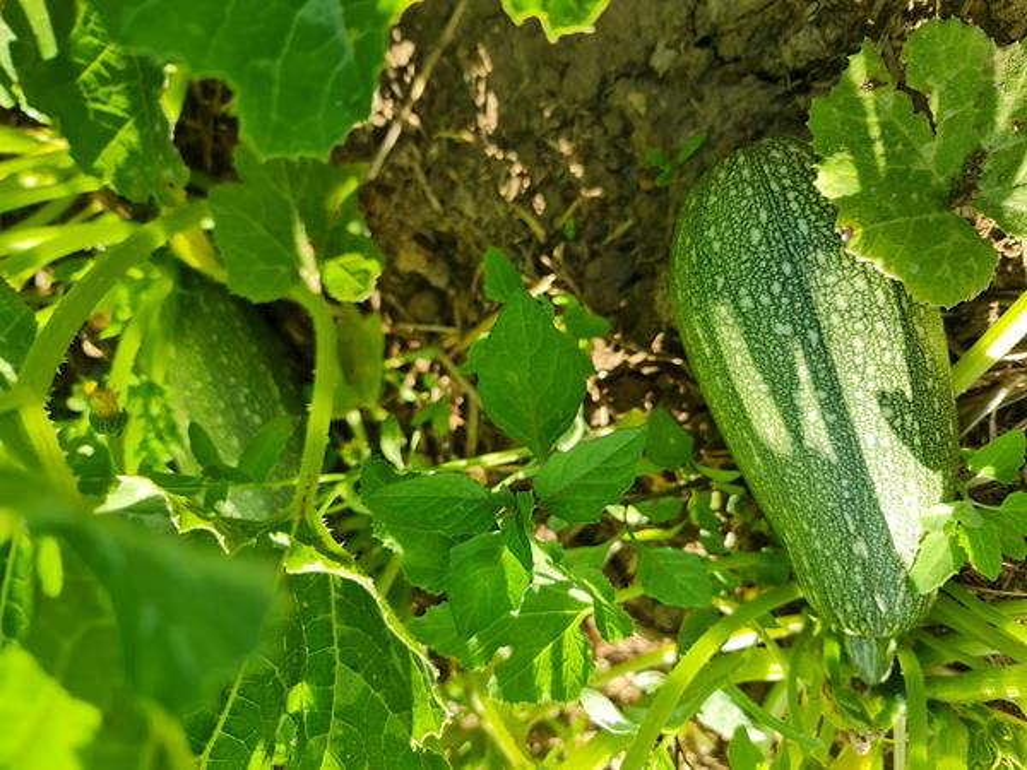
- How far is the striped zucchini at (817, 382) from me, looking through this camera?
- 0.823 m
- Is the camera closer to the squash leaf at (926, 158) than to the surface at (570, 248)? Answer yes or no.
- yes
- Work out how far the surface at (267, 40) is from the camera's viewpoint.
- 0.678 m
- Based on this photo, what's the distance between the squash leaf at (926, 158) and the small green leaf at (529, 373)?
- 0.222 m
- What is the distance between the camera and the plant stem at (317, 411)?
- 0.852 m
